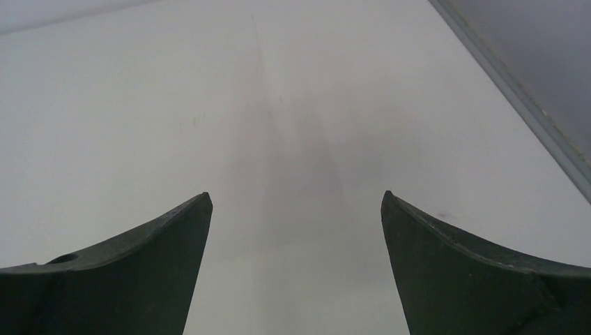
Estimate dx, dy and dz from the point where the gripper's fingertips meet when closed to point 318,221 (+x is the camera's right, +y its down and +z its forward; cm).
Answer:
(1.8, 2.6, 9.1)

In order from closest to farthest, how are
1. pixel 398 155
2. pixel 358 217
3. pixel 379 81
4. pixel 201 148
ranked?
pixel 358 217, pixel 398 155, pixel 201 148, pixel 379 81

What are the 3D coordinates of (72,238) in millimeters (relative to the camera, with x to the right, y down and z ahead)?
(-193, 61, 254)

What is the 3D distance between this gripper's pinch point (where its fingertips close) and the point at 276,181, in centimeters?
11.6

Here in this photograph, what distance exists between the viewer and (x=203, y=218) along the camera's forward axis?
0.136 meters

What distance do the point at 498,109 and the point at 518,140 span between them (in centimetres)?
3.7

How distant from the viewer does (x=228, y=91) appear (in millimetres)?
330

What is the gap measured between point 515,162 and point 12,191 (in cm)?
46.1

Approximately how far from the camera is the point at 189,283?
120mm

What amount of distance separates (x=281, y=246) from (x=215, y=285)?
2.23 inches

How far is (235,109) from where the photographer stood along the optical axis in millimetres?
314

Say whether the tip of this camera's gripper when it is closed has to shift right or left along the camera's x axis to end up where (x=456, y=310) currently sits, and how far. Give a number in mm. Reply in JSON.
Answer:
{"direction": "right", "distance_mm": 44}

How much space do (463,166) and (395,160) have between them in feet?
0.183

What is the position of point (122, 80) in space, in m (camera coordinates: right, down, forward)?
(-0.212, -0.105, 0.359)

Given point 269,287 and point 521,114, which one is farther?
point 521,114

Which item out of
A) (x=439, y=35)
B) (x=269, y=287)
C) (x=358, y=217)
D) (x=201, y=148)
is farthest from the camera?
(x=439, y=35)

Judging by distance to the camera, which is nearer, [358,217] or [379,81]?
[358,217]

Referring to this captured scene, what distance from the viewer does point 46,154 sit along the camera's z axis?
12.15 inches

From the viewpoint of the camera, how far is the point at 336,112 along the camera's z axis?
298 millimetres

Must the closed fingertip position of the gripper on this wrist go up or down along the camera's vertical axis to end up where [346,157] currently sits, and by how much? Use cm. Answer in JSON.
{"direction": "up", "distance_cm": 2.6}

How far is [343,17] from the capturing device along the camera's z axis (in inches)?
14.99

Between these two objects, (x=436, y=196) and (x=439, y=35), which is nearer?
(x=436, y=196)

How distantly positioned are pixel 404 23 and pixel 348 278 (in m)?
0.308

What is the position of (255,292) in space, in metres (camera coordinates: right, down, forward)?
(-0.031, 0.090, 0.217)

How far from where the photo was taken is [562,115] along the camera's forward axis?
0.286m

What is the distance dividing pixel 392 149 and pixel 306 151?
77 millimetres

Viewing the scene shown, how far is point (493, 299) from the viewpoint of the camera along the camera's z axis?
6.5 cm
